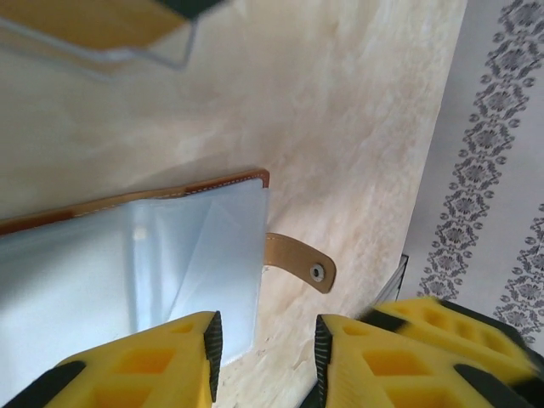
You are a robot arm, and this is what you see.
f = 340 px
1. Length of the straight line joining the holder at (128,264) and the strap at (297,261)?
9.6 cm
2. the depth at the strap at (297,261)?
18.7 cm
3. Tell me how far into the scene the holder at (128,264) sits, measured from the camera.
11.7 cm
4. The spot at (189,342) is how far from the camera?
7.1 cm
5. Identify whichever of the spot at (529,325) and the spot at (158,206) lies farther from the camera.
the spot at (529,325)
6. What's the spatial distance between the spot at (529,325) and the spot at (257,345)?
58.5 cm
